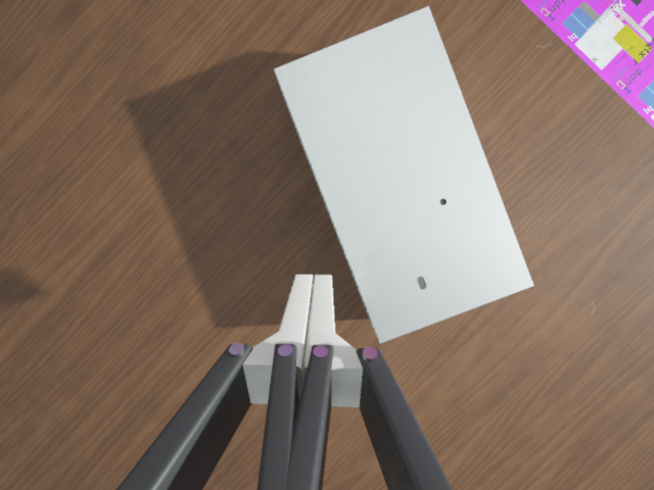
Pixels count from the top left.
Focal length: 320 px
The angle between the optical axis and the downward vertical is 2°.
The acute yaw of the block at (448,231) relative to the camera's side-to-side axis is 69°.
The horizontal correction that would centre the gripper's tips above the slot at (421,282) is 5.9 centimeters.
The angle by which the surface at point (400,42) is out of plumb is 90°.
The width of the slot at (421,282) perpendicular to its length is 0.4 centimeters.
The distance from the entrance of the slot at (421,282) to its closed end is 0.5 centimeters.
